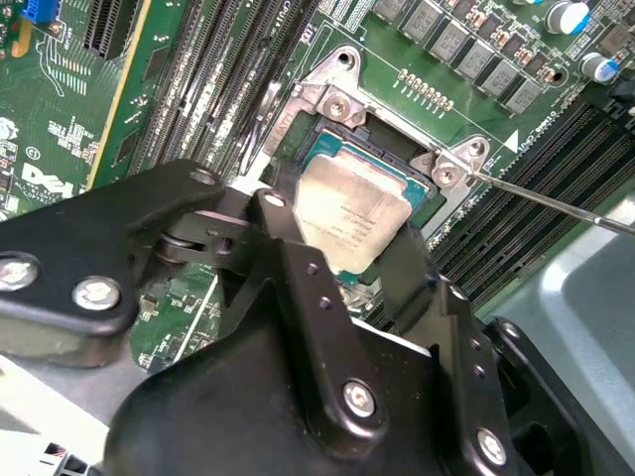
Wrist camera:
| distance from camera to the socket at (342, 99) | 12.6 cm |
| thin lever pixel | (556, 203) |
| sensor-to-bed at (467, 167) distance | not visible |
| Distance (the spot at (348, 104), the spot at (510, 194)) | 7.3 cm |
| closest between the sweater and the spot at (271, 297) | not visible |
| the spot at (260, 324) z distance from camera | 7.6 cm |
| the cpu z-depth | 14.5 cm |
